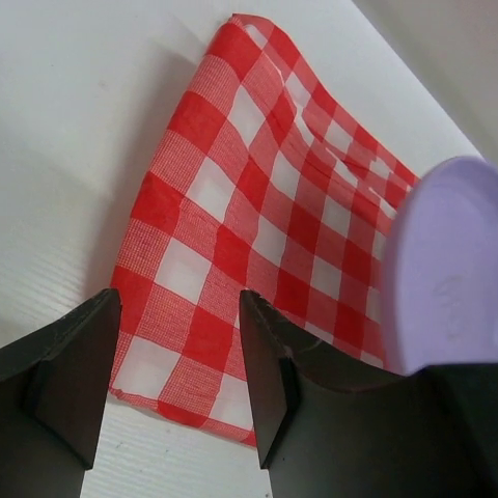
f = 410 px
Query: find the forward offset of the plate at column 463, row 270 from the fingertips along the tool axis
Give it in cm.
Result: 8.5 centimeters
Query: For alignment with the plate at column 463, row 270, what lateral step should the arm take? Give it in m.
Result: Right: 0.187 meters
